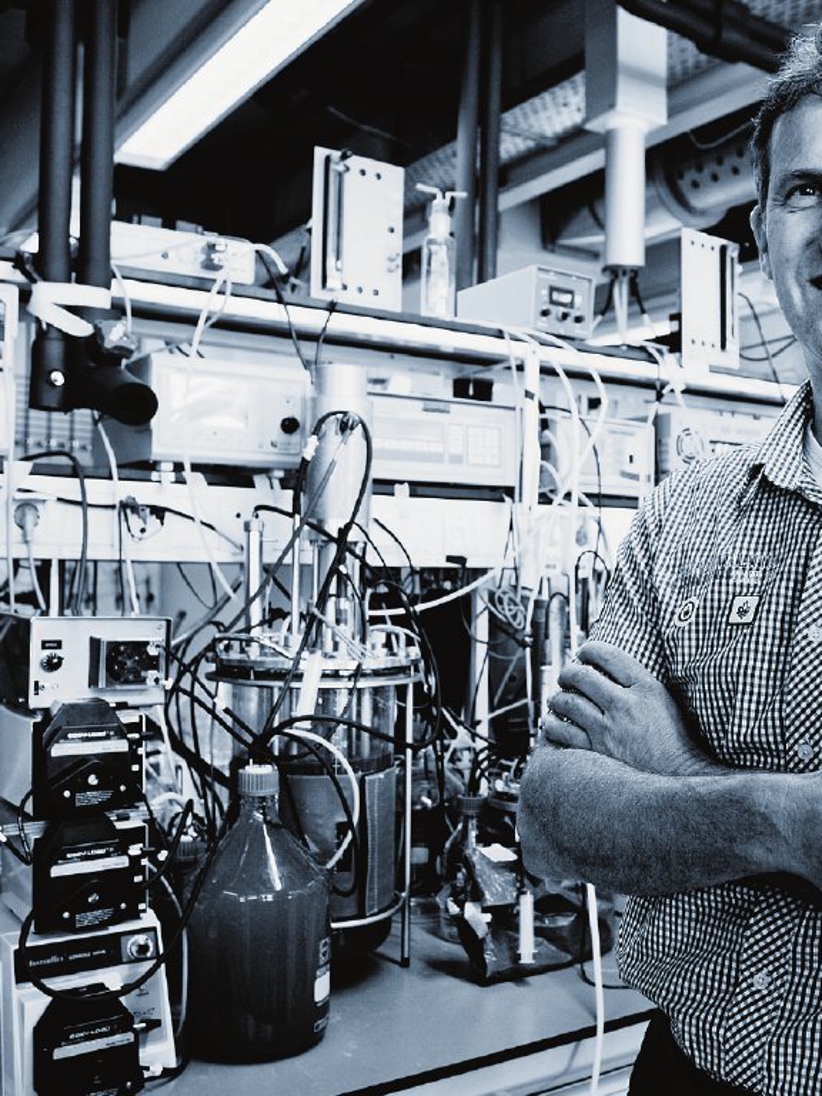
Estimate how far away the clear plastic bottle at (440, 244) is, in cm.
243.9
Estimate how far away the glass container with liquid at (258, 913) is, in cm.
136.9
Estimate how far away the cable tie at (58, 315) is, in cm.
177.6
